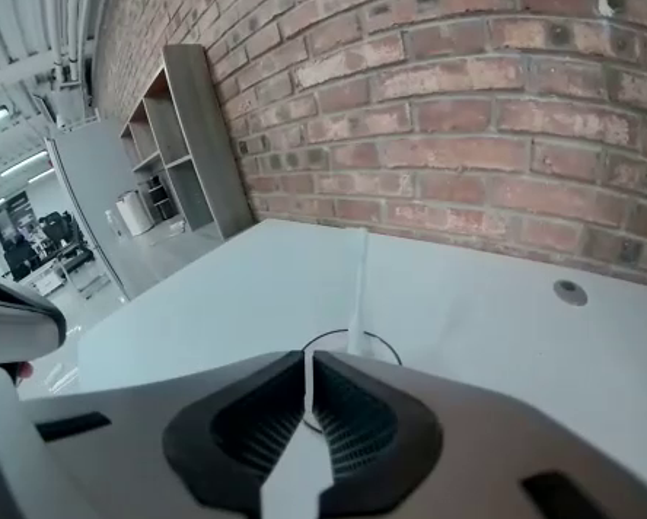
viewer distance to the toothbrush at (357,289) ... 0.35 m
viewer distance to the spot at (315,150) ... 0.45 m
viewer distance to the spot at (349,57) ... 0.29 m
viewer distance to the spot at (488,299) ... 0.28 m
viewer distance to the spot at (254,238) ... 0.56 m
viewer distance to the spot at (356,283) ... 0.36 m
